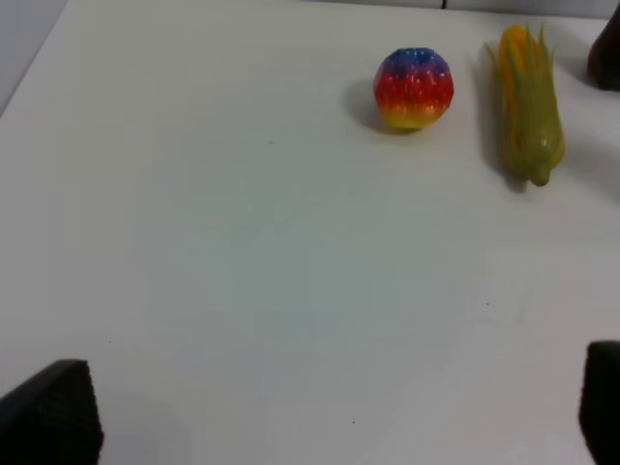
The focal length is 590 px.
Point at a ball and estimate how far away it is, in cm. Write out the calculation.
Position in the image: (414, 89)
Endpoints: (413, 47), (413, 130)
Size in pixels = 130 - 47 = 83 px
Physical size ≈ 6.9 cm
Distance = focal length × physical size / size in pixels = 590 × 6.9 / 83 = 49.0 cm
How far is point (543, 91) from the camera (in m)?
0.506
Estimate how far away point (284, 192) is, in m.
0.475
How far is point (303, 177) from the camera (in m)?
0.487
